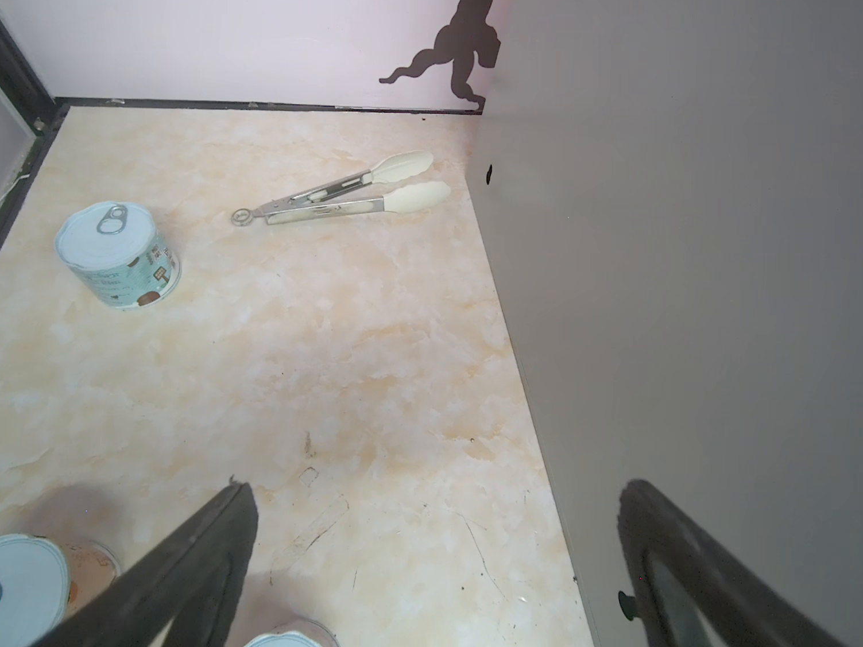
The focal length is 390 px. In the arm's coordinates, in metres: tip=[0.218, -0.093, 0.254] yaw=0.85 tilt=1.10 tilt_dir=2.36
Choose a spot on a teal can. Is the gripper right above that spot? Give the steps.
Teal can: pixel (111, 247)
Spot straight below the gripper: (391, 563)
Offset right in the picture ≈ -0.256 m
Offset up in the picture ≈ 0.208 m
Picture right, in the arm's axes = (cos(yaw), sin(yaw)) = (cos(0.85), sin(0.85)) = (0.660, 0.751)
Picture up, in the arm's axes = (-sin(yaw), cos(yaw)) = (-0.751, 0.660)
Move = offset right × picture right + offset up × picture up = -0.256 × (0.660, 0.751) + 0.208 × (-0.751, 0.660) = (-0.325, -0.055) m
New position = tip + move = (0.218, -0.093) + (-0.325, -0.055) = (-0.107, -0.148) m
Distance to move = √((-0.325)² + (-0.055)²) = 0.330 m
Lined up (within 0.02 m)? 0.330 ≥ 0.02, so no
